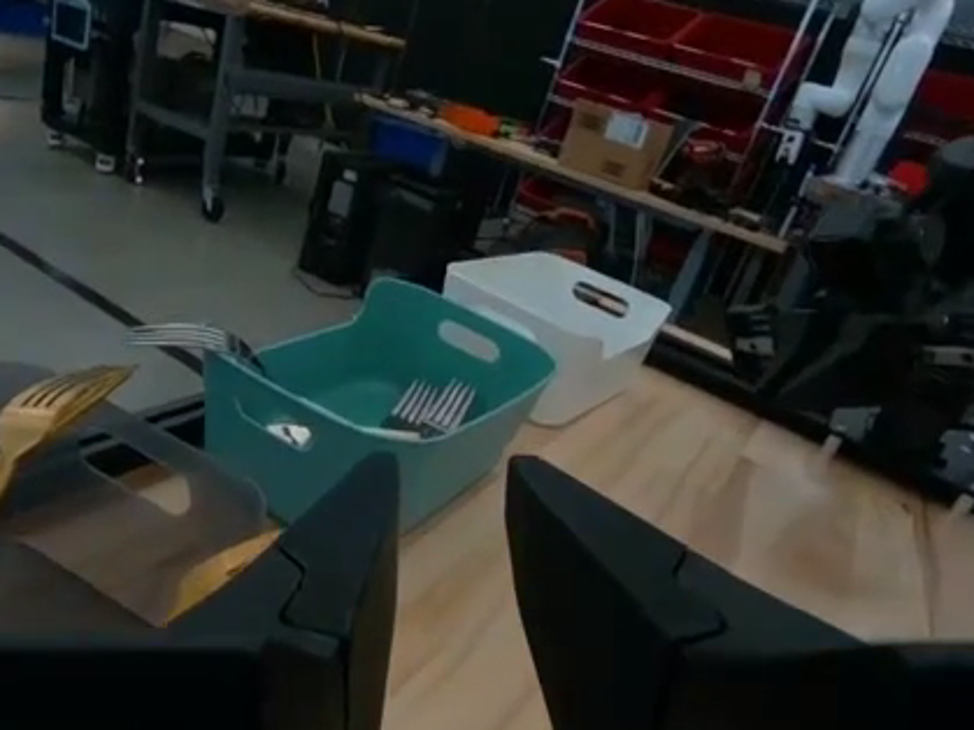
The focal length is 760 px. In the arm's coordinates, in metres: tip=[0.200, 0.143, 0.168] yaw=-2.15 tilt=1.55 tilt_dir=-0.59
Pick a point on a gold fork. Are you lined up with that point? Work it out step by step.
Gold fork: at (31, 414)
Going straight down, the gripper lands: below the image
Offset right in the image ≈ -0.121 m
Offset up in the image ≈ 0.145 m
Image right, in the arm's axes = (cos(yaw), sin(yaw)) = (cos(-2.15), sin(-2.15)) = (-0.547, -0.837)
Image up, in the arm's axes = (-sin(yaw), cos(yaw)) = (0.837, -0.547)
Move = offset right * image right + offset up * image up = -0.121 * (-0.547, -0.837) + 0.145 * (0.837, -0.547) = (0.188, 0.022) m
Goal = tip + move = (0.200, 0.143) + (0.188, 0.022) = (0.388, 0.165) m
Length of the move = sqrt(0.188^2 + 0.022^2) = 0.189 m
Lined up (within 0.02 m)? 0.189 >= 0.02, so no
